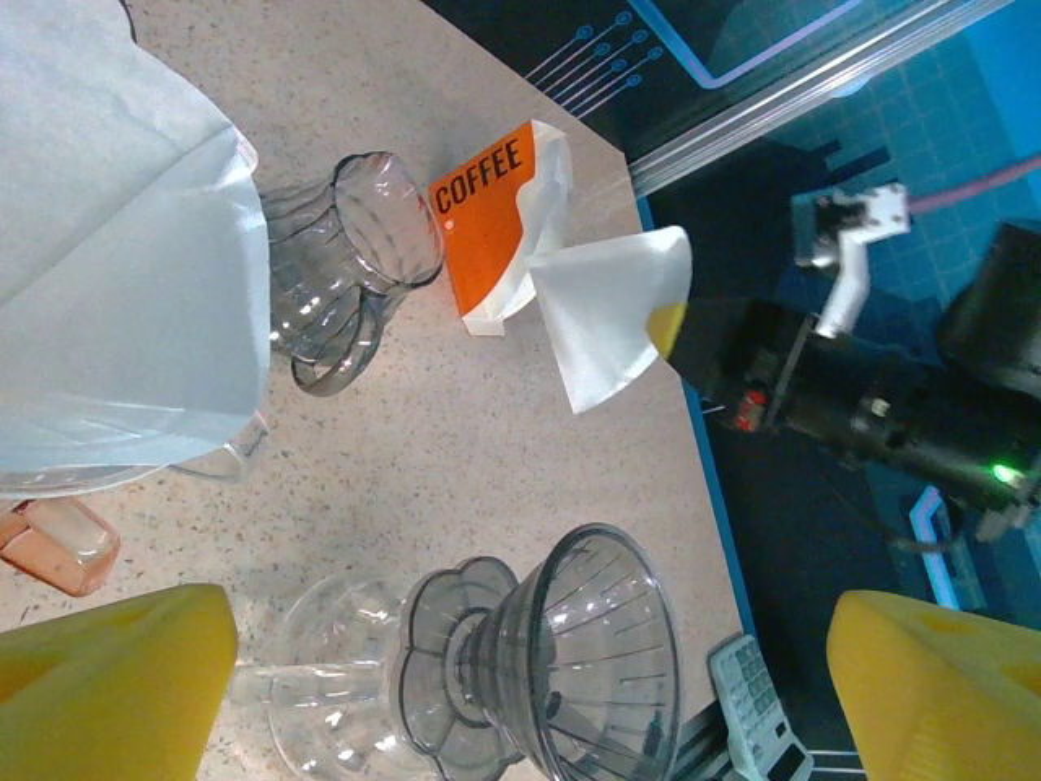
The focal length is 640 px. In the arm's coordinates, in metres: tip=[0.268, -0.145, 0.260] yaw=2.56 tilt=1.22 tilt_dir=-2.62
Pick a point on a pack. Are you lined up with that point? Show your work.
Pack: at (485, 220)
Going straight down, the gripper lands at: (1, 692)
Error right in the image ≈ 0.177 m
Error up in the image ≈ 0.337 m
Image right, in the arm's axes = (cos(yaw), sin(yaw)) = (cos(2.56), sin(2.56)) = (-0.836, 0.549)
Image up, in the arm's axes = (-sin(yaw), cos(yaw)) = (-0.549, -0.836)
Move = error right × image right + error up × image up = 0.177 × (-0.836, 0.549) + 0.337 × (-0.549, -0.836) = (-0.333, -0.185) m
New position = tip + move = (0.268, -0.145) + (-0.333, -0.185) = (-0.065, -0.330) m
Length of the move = √((-0.333)² + (-0.185)²) = 0.381 m
Lined up (within 0.02 m)? 0.381 ≥ 0.02, so no
